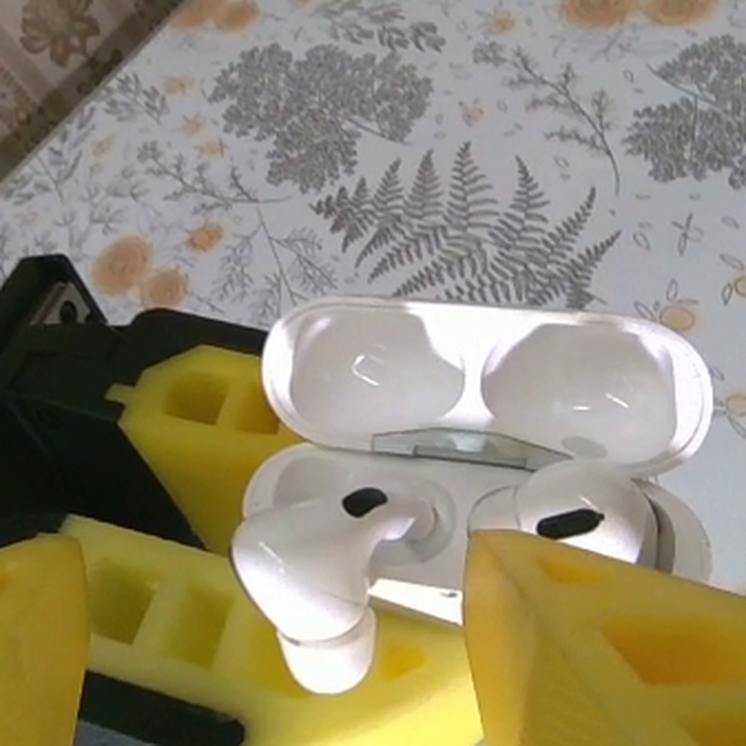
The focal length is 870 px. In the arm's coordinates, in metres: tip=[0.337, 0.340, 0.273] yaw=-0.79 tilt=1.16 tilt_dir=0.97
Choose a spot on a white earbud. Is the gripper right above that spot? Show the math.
White earbud: at (299, 556)
Spot straight below the gripper: (296, 592)
Error right in the image ≈ 0.001 m
Error up in the image ≈ 0.004 m
Image right, in the arm's axes = (cos(yaw), sin(yaw)) = (cos(-0.79), sin(-0.79)) = (0.704, -0.710)
Image up, in the arm's axes = (-sin(yaw), cos(yaw)) = (0.710, 0.704)
Move = error right × image right + error up × image up = 0.001 × (0.704, -0.710) + 0.004 × (0.710, 0.704) = (0.004, 0.002) m
New position = tip + move = (0.337, 0.340) + (0.004, 0.002) = (0.341, 0.342) m
Distance to move = √(0.004² + 0.002²) = 0.004 m
Lined up (within 0.02 m)? 0.004 < 0.02, so yes
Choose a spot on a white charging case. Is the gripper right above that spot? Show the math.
White charging case: at (432, 401)
Spot straight below the gripper: (296, 592)
Error right in the image ≈ 0.015 m
Error up in the image ≈ 0.028 m
Image right, in the arm's axes = (cos(yaw), sin(yaw)) = (cos(-0.79), sin(-0.79)) = (0.704, -0.710)
Image up, in the arm's axes = (-sin(yaw), cos(yaw)) = (0.710, 0.704)
Move = error right × image right + error up × image up = 0.015 × (0.704, -0.710) + 0.028 × (0.710, 0.704) = (0.030, 0.009) m
New position = tip + move = (0.337, 0.340) + (0.030, 0.009) = (0.367, 0.349) m
Distance to move = √(0.030² + 0.009²) = 0.031 m
Lined up (within 0.02 m)? 0.031 ≥ 0.02, so no
